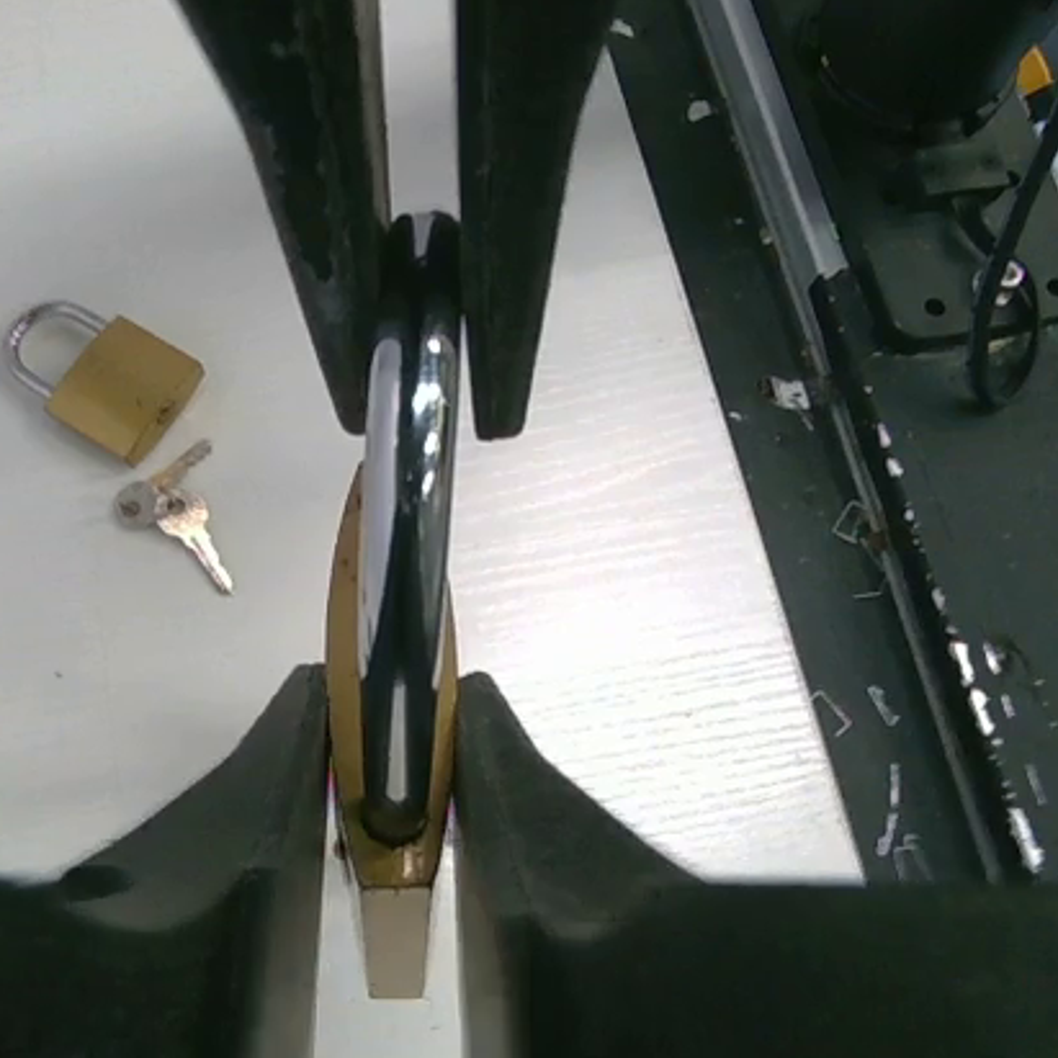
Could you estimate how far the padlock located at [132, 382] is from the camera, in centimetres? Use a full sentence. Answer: The distance from the camera to the padlock located at [132, 382] is 28.8 cm.
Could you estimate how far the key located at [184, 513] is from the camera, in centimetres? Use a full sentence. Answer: The distance from the camera to the key located at [184, 513] is 28.8 cm.
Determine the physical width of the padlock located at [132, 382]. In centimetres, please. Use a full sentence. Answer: In reality, the padlock located at [132, 382] is 3.6 cm wide.
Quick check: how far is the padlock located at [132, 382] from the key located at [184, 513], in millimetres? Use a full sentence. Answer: In the real scene, the padlock located at [132, 382] and the key located at [184, 513] are separated by 41 mm, point to point.
